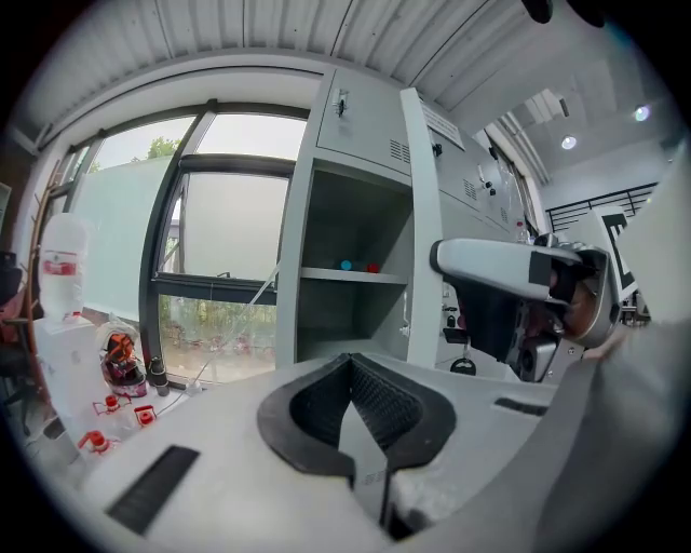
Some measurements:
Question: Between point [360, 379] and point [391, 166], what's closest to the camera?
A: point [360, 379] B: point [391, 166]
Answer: A: point [360, 379]

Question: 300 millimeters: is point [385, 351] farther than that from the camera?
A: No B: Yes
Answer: B: Yes

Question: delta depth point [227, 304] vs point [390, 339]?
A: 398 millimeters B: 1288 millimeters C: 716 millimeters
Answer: A: 398 millimeters

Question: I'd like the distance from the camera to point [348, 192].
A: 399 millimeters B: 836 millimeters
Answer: A: 399 millimeters

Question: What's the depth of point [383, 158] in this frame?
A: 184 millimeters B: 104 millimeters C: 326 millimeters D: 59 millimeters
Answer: C: 326 millimeters

